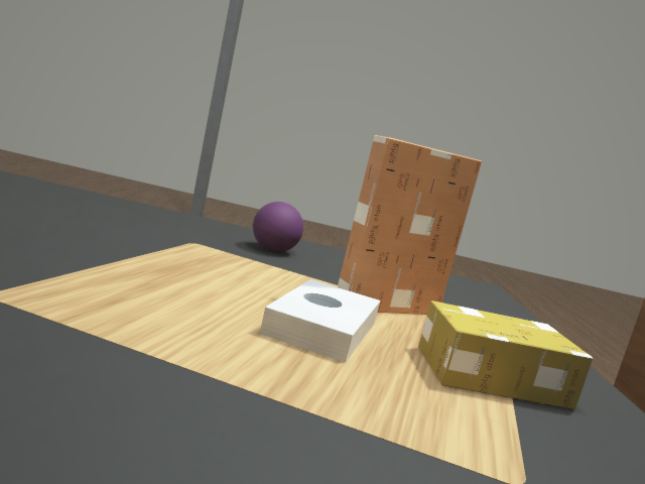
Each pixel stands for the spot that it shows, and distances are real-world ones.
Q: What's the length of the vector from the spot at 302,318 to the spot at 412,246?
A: 183 mm.
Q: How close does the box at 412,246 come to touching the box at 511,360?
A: 83 mm.
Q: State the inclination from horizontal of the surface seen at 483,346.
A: 90°.
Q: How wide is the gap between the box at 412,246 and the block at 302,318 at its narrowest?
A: 8 mm.
